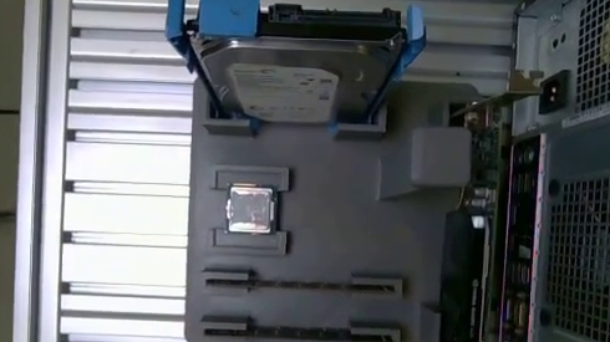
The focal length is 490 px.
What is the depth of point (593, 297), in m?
0.262
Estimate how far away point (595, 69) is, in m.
0.293
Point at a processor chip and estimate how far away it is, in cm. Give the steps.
Position in the image: (250, 204)
Edge pixels: (251, 185), (251, 233)
Apparent size = 233 − 185 = 48 px
True size ≈ 3.4 cm
Depth = focal length × true size ÷ apparent size = 490 × 3.4 ÷ 48 = 34.7 cm
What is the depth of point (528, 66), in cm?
36.9
